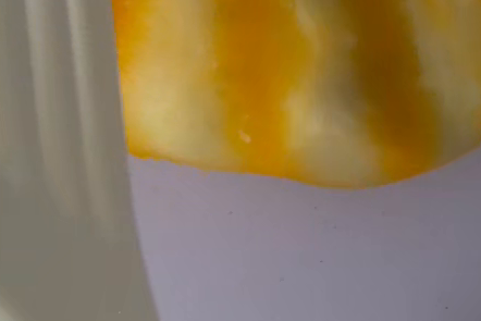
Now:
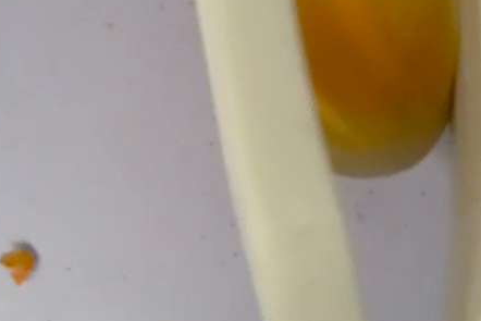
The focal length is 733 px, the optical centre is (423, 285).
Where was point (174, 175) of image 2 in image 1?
out of view
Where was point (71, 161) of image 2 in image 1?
out of view
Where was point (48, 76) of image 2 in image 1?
out of view
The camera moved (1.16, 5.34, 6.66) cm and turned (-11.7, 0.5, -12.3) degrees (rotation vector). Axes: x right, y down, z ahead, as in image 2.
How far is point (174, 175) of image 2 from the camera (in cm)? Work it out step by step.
Match in image 1: out of view, so can't triangulate
Depth by eye: about 11.5 cm
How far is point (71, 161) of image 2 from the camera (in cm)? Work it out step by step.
Match in image 1: out of view, so can't triangulate
Depth by eye: about 11.3 cm
